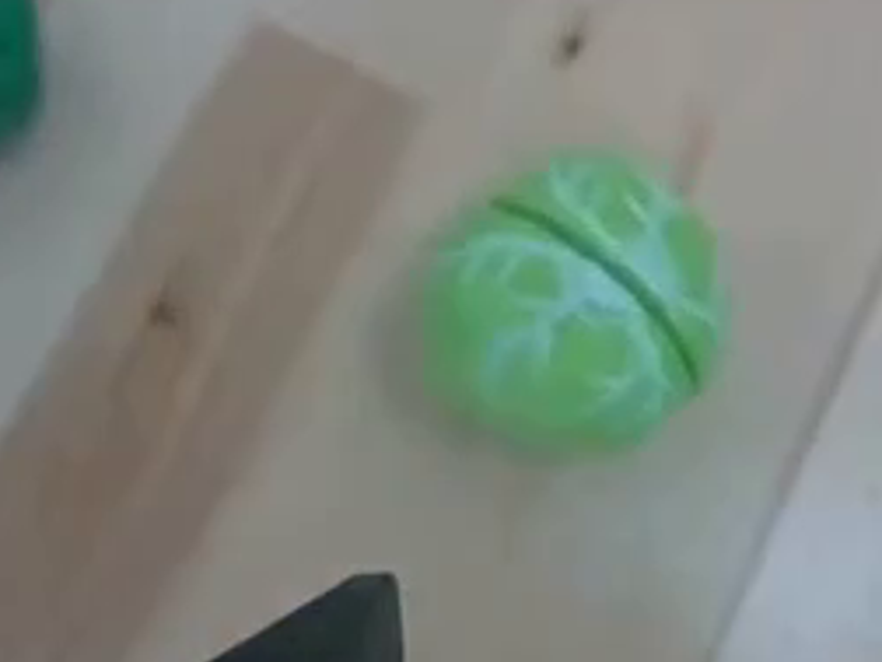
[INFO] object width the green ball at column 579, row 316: 2 inches
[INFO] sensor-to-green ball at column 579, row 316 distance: 7 inches
